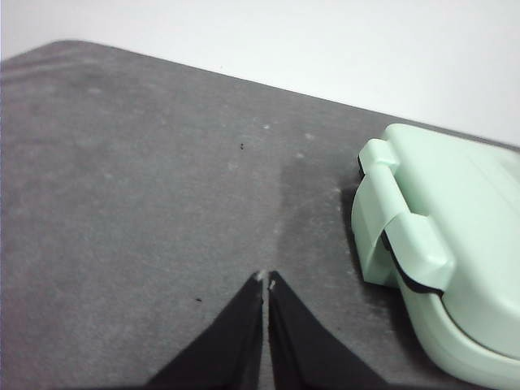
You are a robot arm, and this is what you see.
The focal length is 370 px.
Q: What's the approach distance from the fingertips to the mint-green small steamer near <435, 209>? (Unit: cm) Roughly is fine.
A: 14
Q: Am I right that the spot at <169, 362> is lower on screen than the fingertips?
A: yes
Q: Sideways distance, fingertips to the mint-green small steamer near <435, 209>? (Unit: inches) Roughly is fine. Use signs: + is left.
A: -5
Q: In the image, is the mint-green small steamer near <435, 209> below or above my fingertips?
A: above
